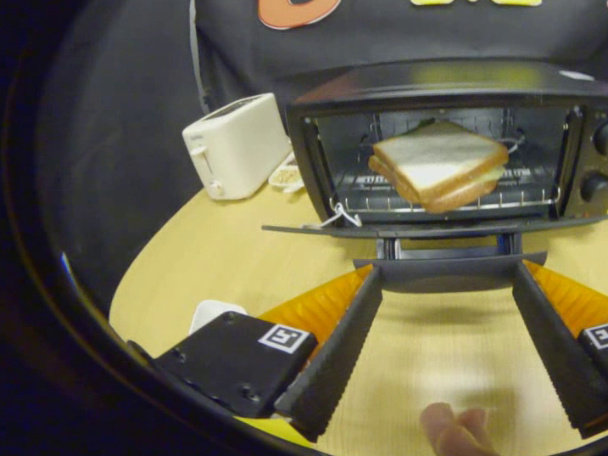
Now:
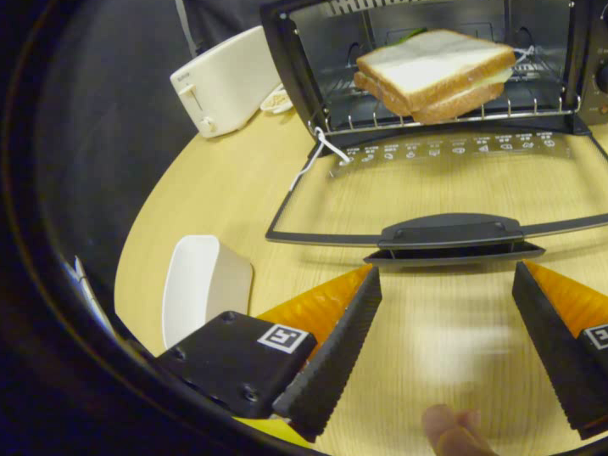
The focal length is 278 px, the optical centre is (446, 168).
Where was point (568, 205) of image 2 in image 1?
hidden
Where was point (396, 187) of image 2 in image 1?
hidden
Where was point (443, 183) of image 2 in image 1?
hidden
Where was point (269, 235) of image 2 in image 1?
hidden
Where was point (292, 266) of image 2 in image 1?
hidden
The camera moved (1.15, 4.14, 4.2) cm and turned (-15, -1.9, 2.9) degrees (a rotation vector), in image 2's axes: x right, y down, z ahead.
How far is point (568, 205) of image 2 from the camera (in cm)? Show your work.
Match in image 1: hidden, so can't triangulate
Estimated depth ≈ 20.3 cm
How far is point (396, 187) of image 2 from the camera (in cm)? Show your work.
Match in image 1: hidden, so can't triangulate
Estimated depth ≈ 23.8 cm
